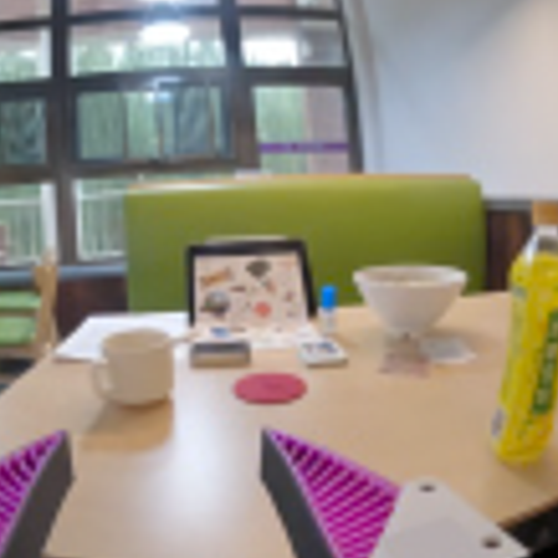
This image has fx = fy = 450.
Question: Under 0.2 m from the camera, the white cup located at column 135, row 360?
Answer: Nope.

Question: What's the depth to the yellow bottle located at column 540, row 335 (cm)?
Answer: Roughly 31.8 cm.

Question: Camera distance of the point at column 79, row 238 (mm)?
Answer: Roughly 3204 mm.

